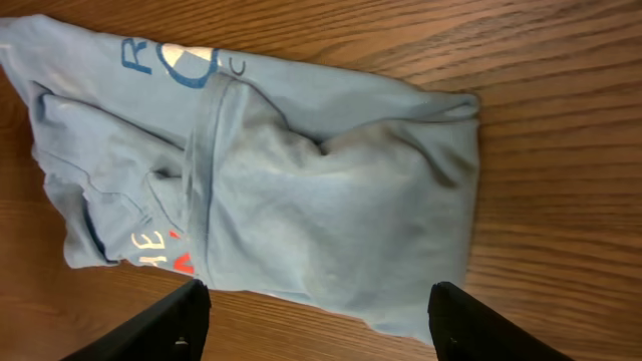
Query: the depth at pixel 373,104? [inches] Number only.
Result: 8.4
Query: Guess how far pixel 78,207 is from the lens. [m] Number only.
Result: 0.351
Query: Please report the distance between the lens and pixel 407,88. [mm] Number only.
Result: 203
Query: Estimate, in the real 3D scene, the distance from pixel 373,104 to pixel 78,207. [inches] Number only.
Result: 13.3
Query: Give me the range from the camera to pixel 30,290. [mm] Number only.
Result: 484
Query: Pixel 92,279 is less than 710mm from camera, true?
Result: yep
